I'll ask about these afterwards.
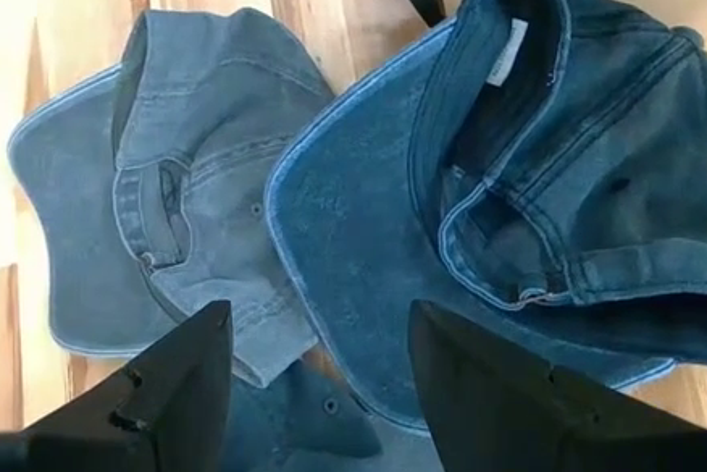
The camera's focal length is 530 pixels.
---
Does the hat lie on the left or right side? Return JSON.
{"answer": "right"}

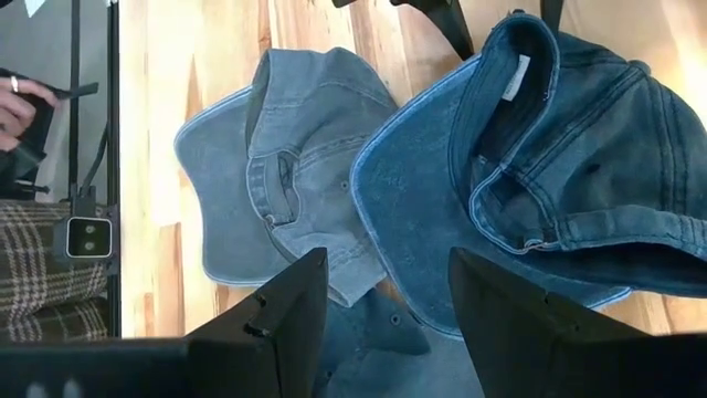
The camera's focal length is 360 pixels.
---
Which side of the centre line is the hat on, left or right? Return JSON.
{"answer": "right"}

